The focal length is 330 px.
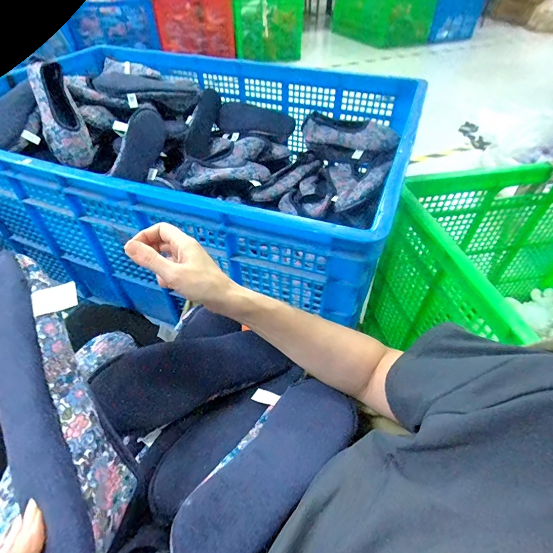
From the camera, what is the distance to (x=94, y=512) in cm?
23.9

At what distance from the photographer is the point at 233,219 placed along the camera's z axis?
47.8cm

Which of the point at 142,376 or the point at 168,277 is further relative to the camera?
the point at 142,376

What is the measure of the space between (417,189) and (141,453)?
2.255ft

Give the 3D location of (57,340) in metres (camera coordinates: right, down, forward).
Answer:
(-0.174, 0.051, 0.265)

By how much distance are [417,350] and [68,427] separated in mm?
329

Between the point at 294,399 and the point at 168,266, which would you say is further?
the point at 294,399

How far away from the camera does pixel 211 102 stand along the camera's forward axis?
1.155m

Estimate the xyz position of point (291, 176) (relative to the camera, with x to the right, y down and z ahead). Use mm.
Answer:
(46, -307, 1022)

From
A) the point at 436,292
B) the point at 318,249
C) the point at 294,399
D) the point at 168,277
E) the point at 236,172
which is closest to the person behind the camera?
the point at 168,277

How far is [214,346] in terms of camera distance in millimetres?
450

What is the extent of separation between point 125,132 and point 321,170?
556 millimetres

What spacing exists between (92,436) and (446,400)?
271 millimetres

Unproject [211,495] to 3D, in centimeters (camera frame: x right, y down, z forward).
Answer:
(-5.5, 18.3, 28.0)

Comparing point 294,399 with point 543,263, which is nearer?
point 294,399

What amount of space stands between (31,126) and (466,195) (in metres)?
1.040

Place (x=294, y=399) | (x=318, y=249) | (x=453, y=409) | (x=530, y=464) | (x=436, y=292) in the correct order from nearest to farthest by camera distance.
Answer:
(x=530, y=464)
(x=453, y=409)
(x=294, y=399)
(x=318, y=249)
(x=436, y=292)

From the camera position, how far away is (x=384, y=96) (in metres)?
0.965

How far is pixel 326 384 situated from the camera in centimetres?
42.6

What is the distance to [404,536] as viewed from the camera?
20.1 centimetres

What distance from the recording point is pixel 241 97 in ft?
3.686

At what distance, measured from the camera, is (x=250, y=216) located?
0.465m

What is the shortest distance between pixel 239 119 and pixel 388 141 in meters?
0.534
